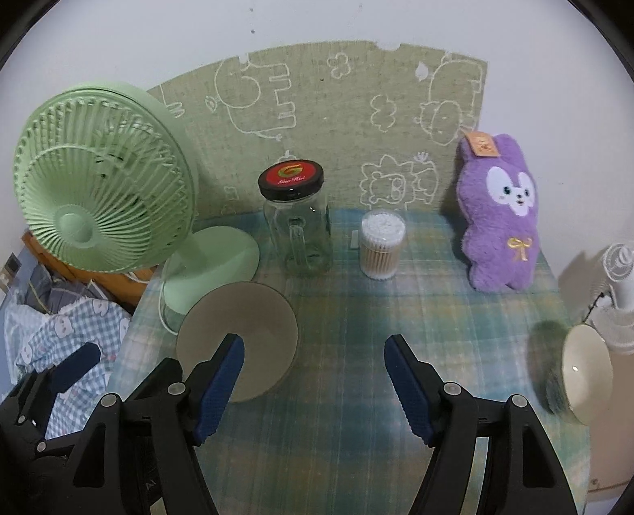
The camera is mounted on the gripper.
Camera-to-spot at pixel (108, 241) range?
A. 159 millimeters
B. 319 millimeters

A

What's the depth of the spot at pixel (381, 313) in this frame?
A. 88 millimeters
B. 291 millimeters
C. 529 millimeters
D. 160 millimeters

B

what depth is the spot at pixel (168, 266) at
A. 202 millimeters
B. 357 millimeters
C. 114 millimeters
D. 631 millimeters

B

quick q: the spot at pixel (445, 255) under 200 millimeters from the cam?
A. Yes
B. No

B

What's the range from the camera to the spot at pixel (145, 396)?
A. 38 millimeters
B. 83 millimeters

B

